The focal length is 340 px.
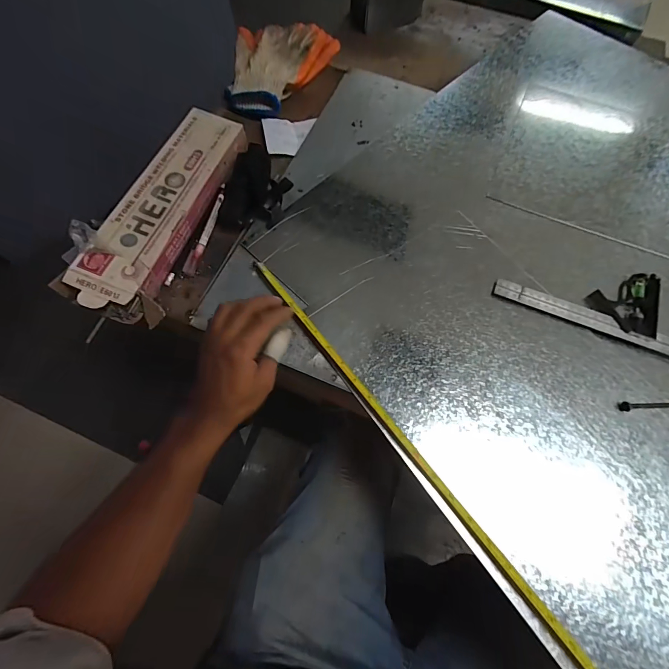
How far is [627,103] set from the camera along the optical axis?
22.83 inches

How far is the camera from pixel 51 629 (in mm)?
259

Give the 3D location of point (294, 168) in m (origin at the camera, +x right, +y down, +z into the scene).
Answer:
(-0.062, -0.256, 0.523)

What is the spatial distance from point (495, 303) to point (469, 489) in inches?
8.95

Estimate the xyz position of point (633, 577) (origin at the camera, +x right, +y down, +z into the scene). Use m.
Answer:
(0.285, 0.232, 0.324)

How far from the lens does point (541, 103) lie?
0.587 meters

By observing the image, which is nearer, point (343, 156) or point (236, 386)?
point (236, 386)

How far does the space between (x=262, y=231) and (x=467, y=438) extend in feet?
1.240

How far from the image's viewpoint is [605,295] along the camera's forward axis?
1.453 ft

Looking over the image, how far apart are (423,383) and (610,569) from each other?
24.4cm

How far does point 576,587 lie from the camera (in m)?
0.322

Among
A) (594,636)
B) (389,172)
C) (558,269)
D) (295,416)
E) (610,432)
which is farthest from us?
(295,416)

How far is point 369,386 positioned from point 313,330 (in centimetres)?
9.5

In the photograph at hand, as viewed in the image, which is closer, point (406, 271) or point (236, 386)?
point (236, 386)

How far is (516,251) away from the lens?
0.464 metres

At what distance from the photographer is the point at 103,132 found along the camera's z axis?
1.607 metres

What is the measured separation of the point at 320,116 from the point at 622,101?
1.713 ft

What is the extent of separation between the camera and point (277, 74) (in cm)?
55.9

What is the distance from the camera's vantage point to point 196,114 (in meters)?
0.509

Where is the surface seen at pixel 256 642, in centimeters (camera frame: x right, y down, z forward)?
(-8.8, 35.0, 38.5)

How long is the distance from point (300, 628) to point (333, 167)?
61.3cm

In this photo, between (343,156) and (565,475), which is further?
(343,156)

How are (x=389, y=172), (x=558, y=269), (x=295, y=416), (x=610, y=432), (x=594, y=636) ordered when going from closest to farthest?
(x=594, y=636)
(x=610, y=432)
(x=558, y=269)
(x=389, y=172)
(x=295, y=416)
